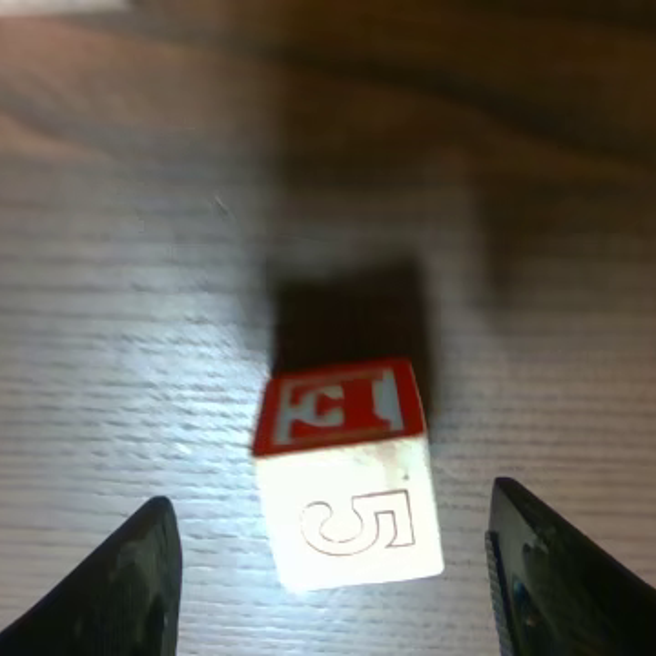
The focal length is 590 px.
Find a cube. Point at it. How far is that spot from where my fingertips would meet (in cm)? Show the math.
Where the fingertips would meet: pixel (317, 542), depth: about 9.5 cm
Cube: pixel (347, 478), depth: about 9.7 cm
Ahead = object depth - fingertip depth = 9.7 - 9.5 = 0.2 cm
Right of the fingertips: about 0.5 cm
Down from the fingertips: about -1.0 cm
Distance = sqrt(ahead^2 + right^2 + down^2) = sqrt(0.2^2 + 0.5^2 + (-1.0)^2) = 1.1 cm
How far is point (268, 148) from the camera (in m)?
0.109
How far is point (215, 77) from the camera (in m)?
0.105
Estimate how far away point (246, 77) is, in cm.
10.4
